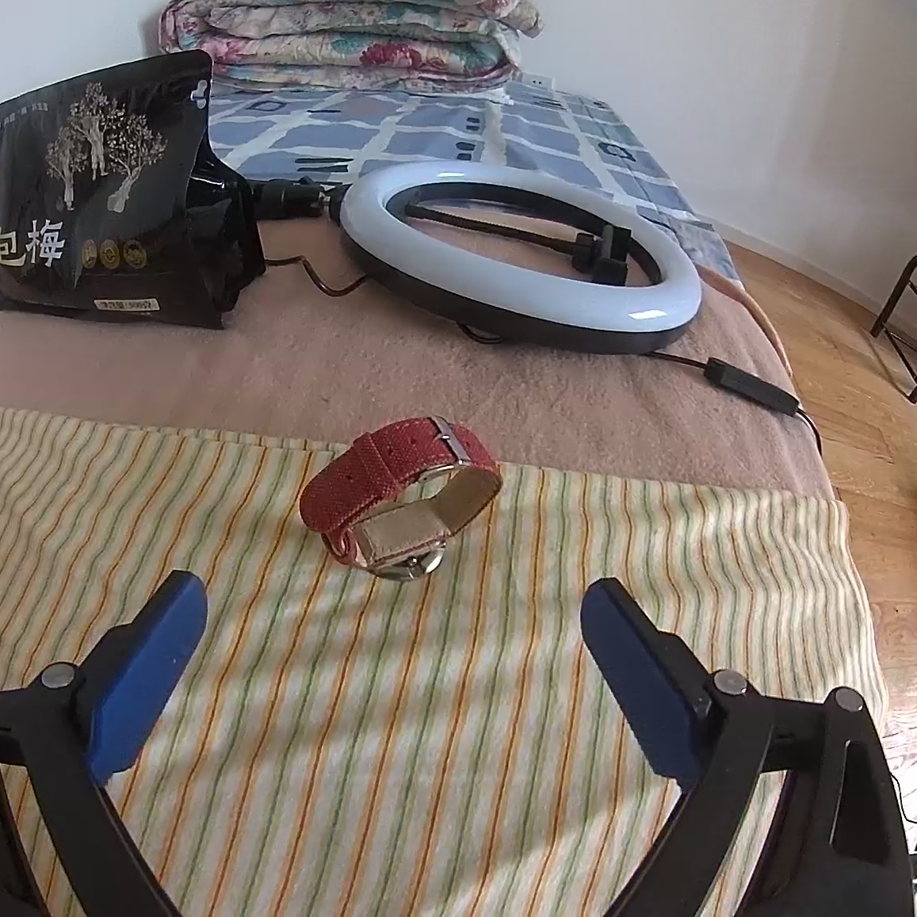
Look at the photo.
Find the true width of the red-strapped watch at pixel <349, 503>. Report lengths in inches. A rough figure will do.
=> About 2 in.
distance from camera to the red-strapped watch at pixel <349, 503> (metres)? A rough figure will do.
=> It's about 0.13 m away.
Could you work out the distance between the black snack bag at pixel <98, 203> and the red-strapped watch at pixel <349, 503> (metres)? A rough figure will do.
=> Around 0.22 m.
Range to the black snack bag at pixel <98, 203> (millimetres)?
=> Estimated at 207 mm.
